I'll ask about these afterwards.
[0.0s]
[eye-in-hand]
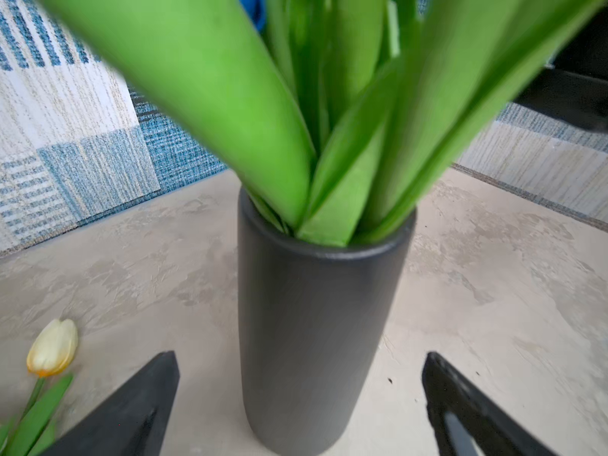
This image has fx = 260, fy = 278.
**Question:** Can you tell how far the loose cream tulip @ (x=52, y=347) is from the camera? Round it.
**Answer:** 9 inches.

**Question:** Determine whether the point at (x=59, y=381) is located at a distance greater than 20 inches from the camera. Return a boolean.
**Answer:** False

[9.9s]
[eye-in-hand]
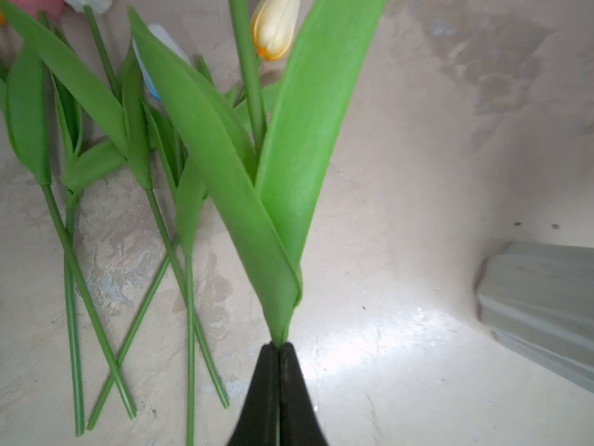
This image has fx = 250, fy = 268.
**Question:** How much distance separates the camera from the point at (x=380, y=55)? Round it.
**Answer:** It's roughly 8 inches from the lens.

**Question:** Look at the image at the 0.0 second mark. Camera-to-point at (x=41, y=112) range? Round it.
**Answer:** Its depth is about 12 inches.

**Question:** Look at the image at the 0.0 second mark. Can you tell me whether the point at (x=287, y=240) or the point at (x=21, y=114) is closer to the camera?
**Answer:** the point at (x=287, y=240)

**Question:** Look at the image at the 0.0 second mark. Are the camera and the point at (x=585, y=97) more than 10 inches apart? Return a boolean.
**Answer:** False

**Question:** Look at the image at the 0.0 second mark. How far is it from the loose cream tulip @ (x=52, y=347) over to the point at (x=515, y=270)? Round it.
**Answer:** roughly 22 inches

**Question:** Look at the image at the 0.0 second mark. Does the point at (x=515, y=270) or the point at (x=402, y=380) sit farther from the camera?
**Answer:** The point at (x=515, y=270) is deeper.

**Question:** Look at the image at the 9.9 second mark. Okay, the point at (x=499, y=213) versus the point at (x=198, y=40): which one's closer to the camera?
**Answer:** The point at (x=198, y=40) is closer.

